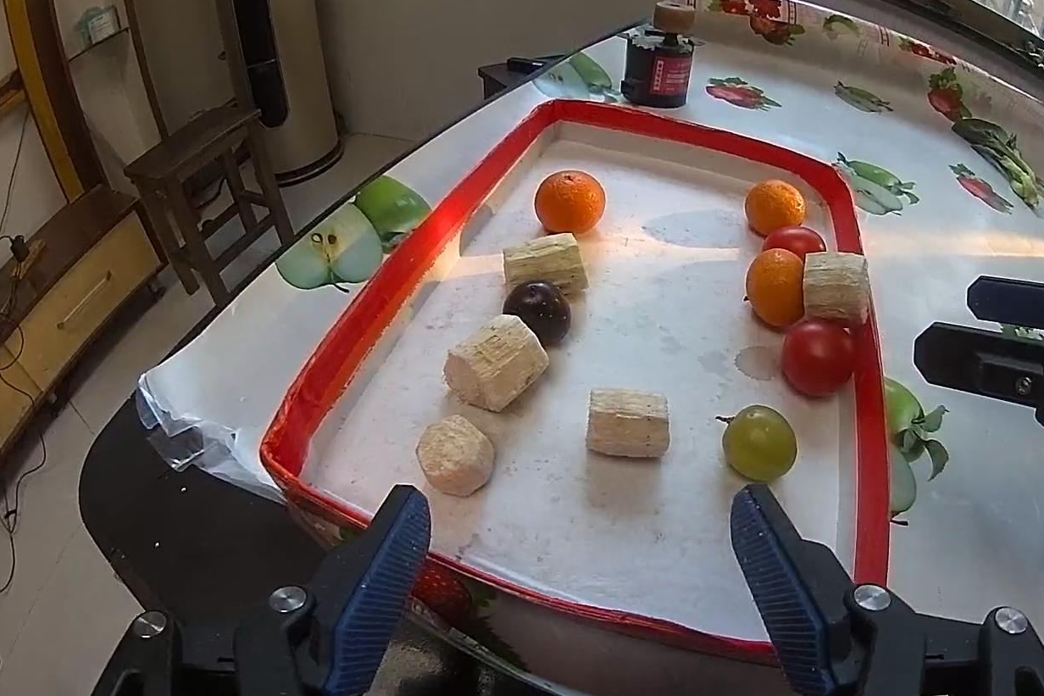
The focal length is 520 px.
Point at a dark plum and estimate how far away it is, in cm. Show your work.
Location: (535, 312)
Endpoints: (514, 286), (568, 331)
Apparent size = √((568 - 514)² + (331 - 286)²) = 70 px
Physical size ≈ 2.8 cm
Distance from the camera = focal length × physical size / apparent size = 520 × 2.8 / 70 = 20.8 cm
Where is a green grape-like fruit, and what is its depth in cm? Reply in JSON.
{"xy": [758, 442], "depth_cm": 17.1}
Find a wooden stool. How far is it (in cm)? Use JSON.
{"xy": [196, 142], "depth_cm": 102.8}
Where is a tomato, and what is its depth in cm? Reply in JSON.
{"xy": [818, 355], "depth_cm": 19.6}
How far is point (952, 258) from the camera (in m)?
0.299
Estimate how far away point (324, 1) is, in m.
1.488
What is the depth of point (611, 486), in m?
0.180
